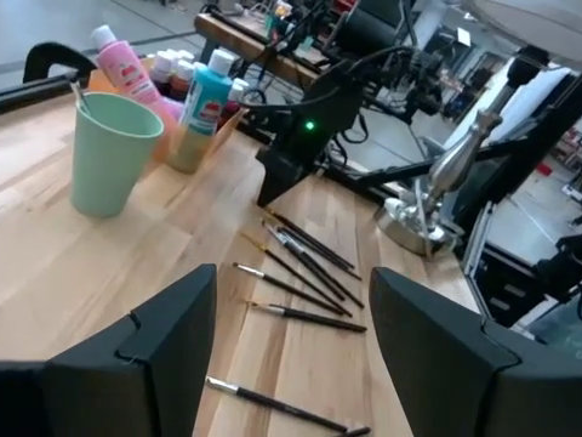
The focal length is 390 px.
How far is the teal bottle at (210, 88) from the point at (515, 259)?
roughly 76.9 centimetres

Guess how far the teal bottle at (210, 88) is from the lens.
roughly 48.8 centimetres

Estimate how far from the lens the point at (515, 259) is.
roughly 90.3 centimetres

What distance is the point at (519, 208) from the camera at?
roughly 399.0 centimetres

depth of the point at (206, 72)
roughly 49.0 centimetres

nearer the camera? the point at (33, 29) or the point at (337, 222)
the point at (337, 222)

